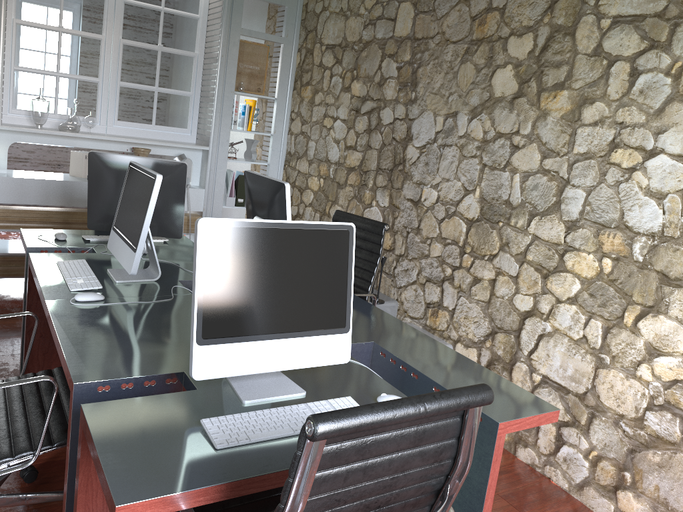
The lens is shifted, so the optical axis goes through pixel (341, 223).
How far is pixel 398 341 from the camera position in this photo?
7.29 ft

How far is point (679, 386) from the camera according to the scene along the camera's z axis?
7.53ft

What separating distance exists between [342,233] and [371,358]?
67 centimetres

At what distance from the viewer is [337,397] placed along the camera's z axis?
168 centimetres

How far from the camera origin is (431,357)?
82.6 inches

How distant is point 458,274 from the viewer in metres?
3.32

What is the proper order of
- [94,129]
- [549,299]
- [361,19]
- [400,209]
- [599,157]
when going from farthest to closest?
[94,129] > [361,19] > [400,209] > [549,299] > [599,157]

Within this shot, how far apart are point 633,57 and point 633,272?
906 millimetres

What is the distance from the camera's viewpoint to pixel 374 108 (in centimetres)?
407

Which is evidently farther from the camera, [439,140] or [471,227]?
[439,140]

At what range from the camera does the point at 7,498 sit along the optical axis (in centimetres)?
194

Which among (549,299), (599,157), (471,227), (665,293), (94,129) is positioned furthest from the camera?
(94,129)

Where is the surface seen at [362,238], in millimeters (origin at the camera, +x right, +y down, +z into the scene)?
(116, 85, 3267)

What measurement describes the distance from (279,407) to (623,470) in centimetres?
172

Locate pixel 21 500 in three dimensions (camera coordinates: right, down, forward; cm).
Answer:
(-106, 92, 196)

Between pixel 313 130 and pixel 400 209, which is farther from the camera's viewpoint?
pixel 313 130

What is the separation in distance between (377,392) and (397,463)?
63 cm

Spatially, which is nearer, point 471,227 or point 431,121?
point 471,227

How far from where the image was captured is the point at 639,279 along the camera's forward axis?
2.44 m

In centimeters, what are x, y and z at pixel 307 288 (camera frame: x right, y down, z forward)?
(-10, 19, 168)

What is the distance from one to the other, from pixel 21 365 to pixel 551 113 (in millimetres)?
2877

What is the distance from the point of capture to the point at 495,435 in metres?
1.67

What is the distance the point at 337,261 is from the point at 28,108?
3.68 meters
